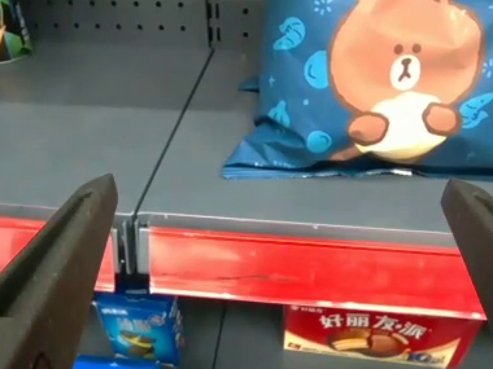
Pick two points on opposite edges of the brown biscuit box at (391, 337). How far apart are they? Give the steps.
Physical span: about 26.7 cm
Opposite edges: (285, 329), (468, 344)
Span in the image = sqrt((468 - 285)^2 + (344 - 329)^2) = 184 px
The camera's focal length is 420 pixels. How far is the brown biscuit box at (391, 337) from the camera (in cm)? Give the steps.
Depth = focal length * physical span / span in the image = 420 * 26.7 / 184 = 60.9 cm
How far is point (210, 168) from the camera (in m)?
0.30
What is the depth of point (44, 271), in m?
0.09
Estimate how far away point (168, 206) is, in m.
0.26
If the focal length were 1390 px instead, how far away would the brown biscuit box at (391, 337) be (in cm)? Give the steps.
Depth = focal length * physical span / span in the image = 1390 * 26.7 / 184 = 201.7 cm
